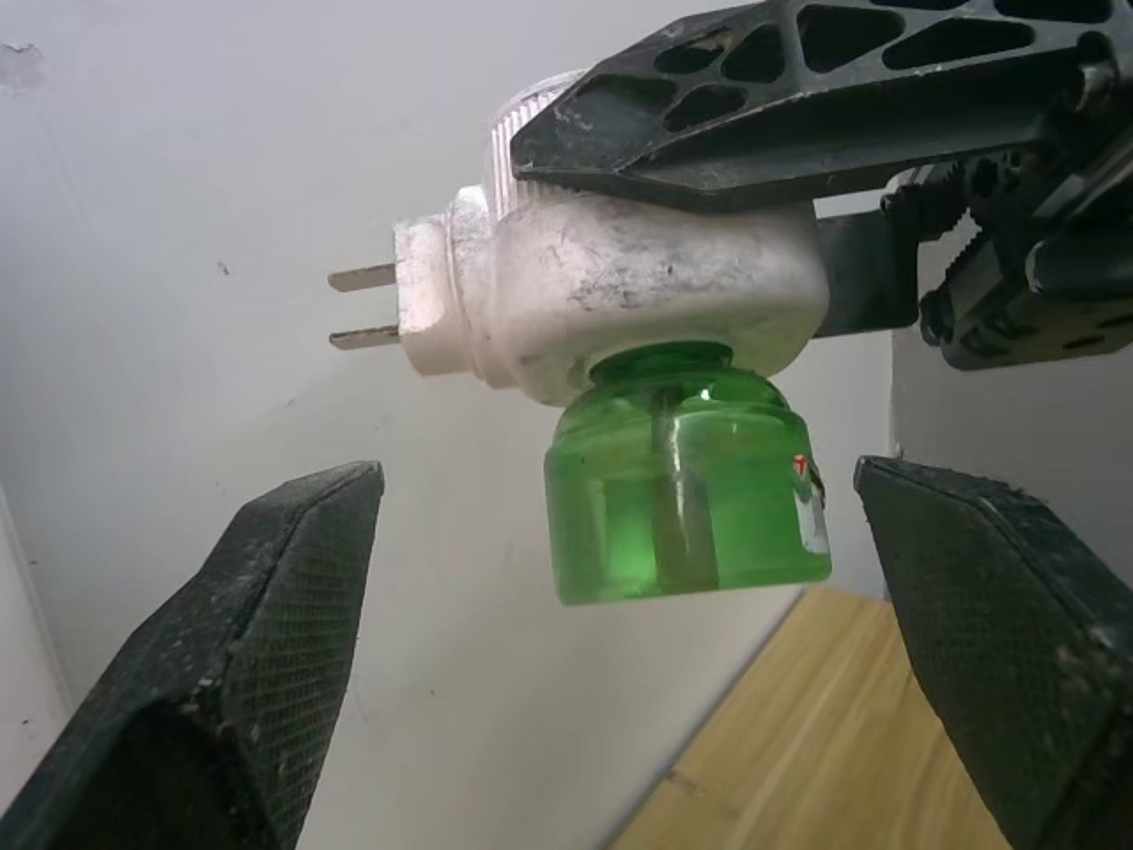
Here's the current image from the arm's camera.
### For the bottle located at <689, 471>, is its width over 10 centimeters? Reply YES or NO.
NO

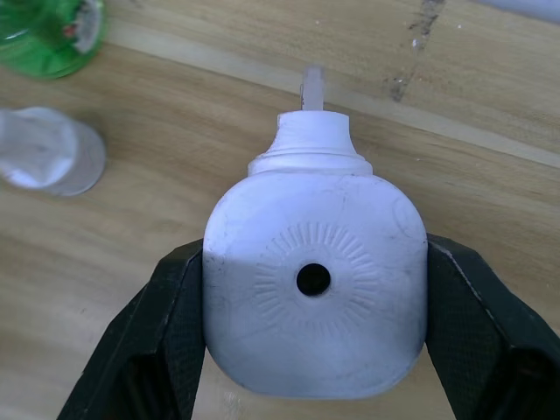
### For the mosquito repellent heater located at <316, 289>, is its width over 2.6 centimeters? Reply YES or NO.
YES

